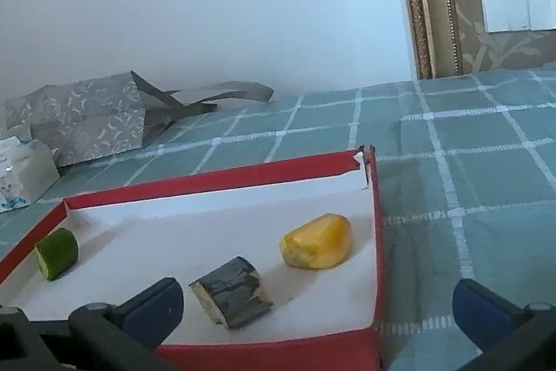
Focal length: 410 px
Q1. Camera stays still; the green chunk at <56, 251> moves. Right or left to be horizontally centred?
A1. right

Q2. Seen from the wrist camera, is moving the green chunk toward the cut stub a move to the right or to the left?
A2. right

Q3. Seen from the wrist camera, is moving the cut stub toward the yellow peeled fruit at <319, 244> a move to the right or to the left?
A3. right

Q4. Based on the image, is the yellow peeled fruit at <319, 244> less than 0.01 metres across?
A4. No

